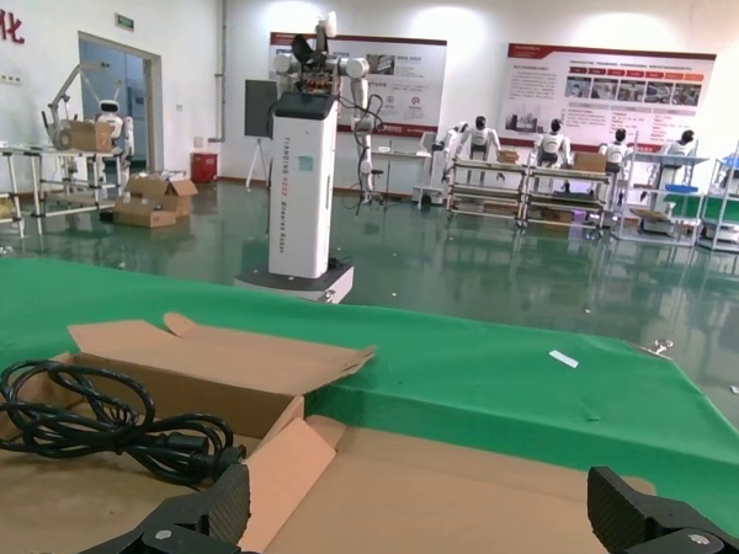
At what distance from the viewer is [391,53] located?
621.9 cm

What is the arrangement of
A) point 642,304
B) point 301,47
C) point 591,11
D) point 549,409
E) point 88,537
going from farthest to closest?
1. point 591,11
2. point 642,304
3. point 301,47
4. point 549,409
5. point 88,537

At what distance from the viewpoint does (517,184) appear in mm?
5963

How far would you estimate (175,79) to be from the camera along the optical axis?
6.271 m

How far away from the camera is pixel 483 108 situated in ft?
20.564

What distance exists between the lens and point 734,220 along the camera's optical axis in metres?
5.077

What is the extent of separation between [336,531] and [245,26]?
7.377 m

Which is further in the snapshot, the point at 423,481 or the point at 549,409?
the point at 549,409

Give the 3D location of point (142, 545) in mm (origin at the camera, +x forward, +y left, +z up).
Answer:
(106, 50, -59)

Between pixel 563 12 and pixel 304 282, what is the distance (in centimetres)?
534.6

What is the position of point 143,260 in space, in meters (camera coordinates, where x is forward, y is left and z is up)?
(3.765, 1.747, 0.128)

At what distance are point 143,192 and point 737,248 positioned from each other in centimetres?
644.7

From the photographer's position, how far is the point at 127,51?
5.640m

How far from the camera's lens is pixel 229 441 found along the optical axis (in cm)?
40.1

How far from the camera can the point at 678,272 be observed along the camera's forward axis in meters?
4.392

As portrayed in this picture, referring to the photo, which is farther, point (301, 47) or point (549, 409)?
point (301, 47)

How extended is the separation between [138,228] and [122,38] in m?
2.476

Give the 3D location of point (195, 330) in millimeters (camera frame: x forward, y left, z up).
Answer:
(686, 245, -76)

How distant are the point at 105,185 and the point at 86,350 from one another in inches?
212.49

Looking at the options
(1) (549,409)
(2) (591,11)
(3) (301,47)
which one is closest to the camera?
(1) (549,409)

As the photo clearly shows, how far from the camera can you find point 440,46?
20.108 ft

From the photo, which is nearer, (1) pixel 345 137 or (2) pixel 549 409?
(2) pixel 549 409

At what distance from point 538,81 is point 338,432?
6552 mm
